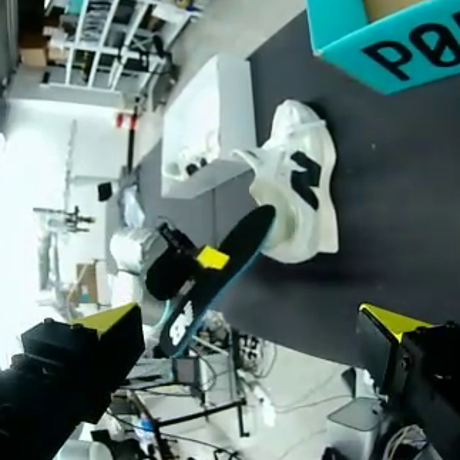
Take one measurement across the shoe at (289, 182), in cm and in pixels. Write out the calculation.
Actual span: about 14.3 cm
Edges: (250, 193), (333, 170)
Span in pixels = sqrt((333 - 250)^2 + (193 - 170)^2) = 86 px
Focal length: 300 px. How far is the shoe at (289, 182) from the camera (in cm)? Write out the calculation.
Depth = focal length * actual span / span in pixels = 300 * 14.3 / 86 = 49.9 cm
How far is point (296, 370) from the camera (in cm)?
156.3
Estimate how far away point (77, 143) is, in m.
4.25
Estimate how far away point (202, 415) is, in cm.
173.0
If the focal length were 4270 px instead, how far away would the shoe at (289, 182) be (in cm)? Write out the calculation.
Depth = focal length * actual span / span in pixels = 4270 * 14.3 / 86 = 710.0 cm
